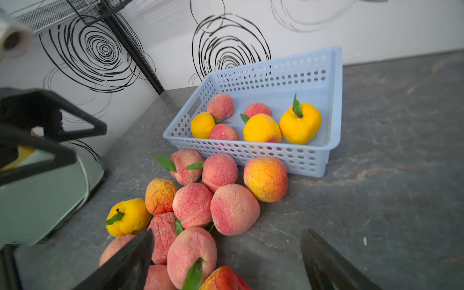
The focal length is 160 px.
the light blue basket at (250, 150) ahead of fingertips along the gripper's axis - 18.1 cm
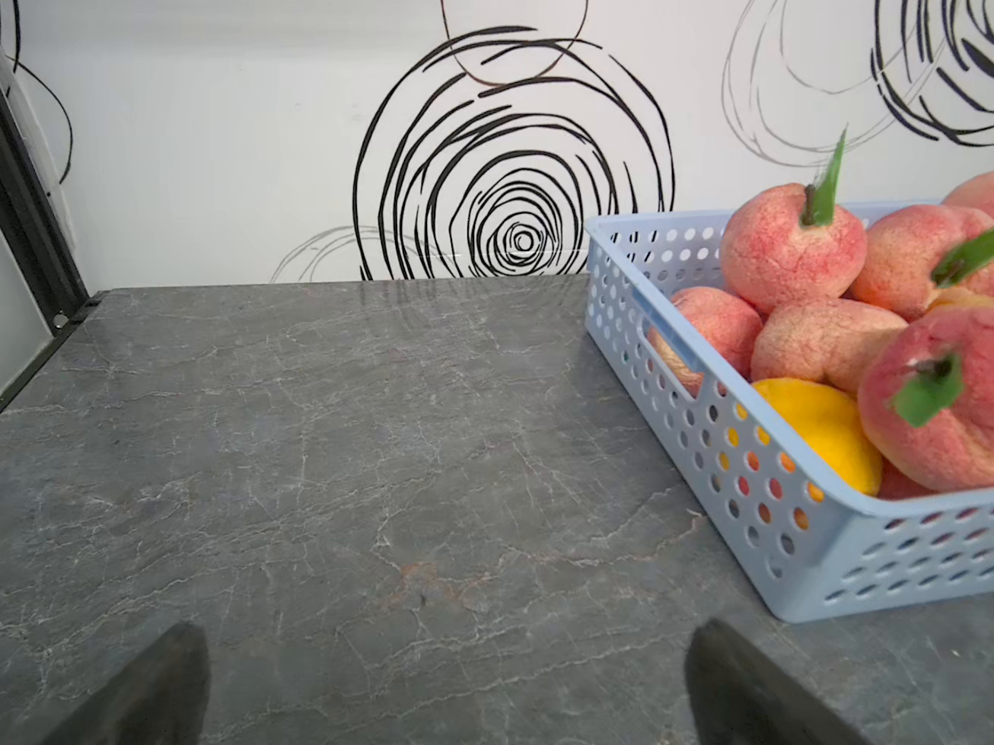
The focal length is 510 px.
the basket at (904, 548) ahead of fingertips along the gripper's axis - 8.1 cm
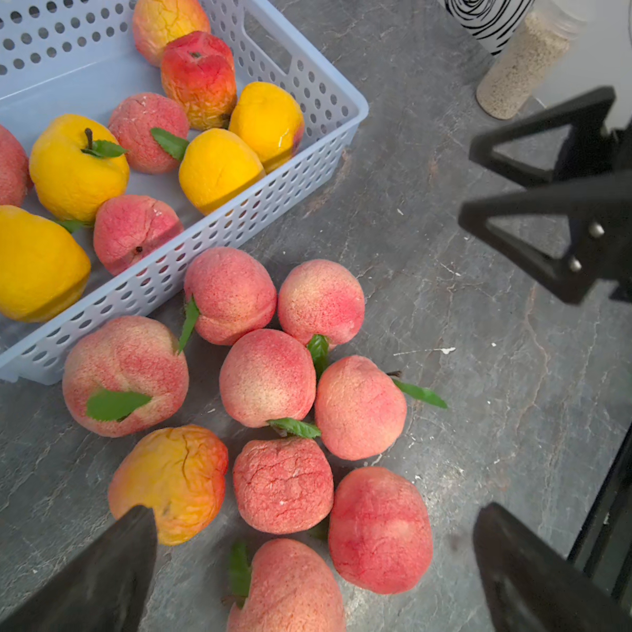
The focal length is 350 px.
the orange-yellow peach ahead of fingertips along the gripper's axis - 7.9 cm
